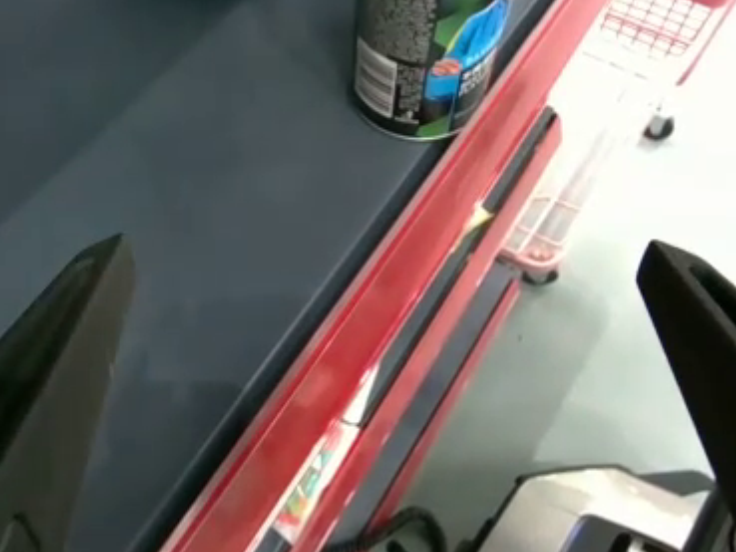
Q: What distance separates point [497, 413] from the camera in inches? Round it.
A: About 47 inches
Q: What is the distance between the camera and point [577, 281] in inches? Round it.
A: About 54 inches
Q: Can you estimate how far point [497, 413] is from point [513, 210] in inches? Round it.
A: About 20 inches
